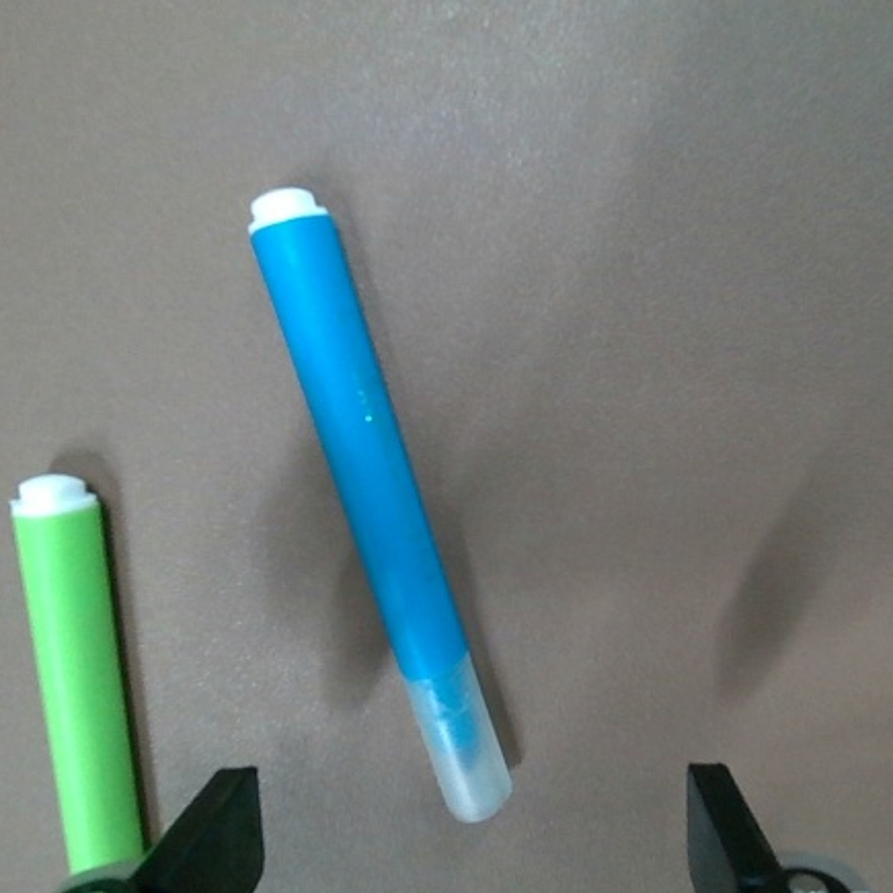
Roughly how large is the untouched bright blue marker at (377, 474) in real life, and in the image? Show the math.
Real size ~ 13.1 cm
Edges: (278, 189), (494, 812)
Apparent size = sqrt((494 - 278)**2 + (812 - 189)**2) = 659 px
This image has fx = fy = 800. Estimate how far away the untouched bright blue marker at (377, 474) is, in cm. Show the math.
Distance from the camera = focal length * real size / apparent size = 800 * 13.1 / 659 = 15.9 cm
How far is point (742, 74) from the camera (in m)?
0.149
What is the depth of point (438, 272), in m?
0.156
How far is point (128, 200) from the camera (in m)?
0.152
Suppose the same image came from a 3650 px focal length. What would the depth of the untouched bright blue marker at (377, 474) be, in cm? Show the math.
Distance from the camera = focal length * real size / apparent size = 3650 * 13.1 / 659 = 72.6 cm
